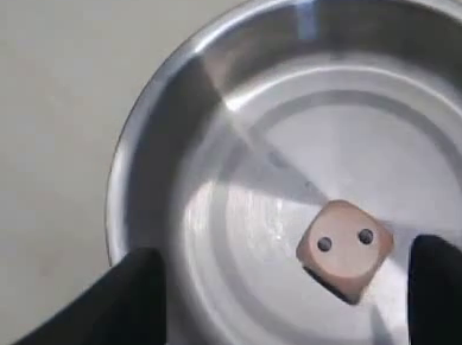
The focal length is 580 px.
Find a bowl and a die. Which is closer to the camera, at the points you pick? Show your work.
Bowl: pixel (378, 95), depth ≈ 26.4 cm
Die: pixel (343, 246), depth ≈ 21.3 cm
Compare the depths: 21.3 < 26.4
Closer: die
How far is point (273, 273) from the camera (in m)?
0.244
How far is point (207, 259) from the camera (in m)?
0.247
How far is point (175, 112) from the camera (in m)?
0.245
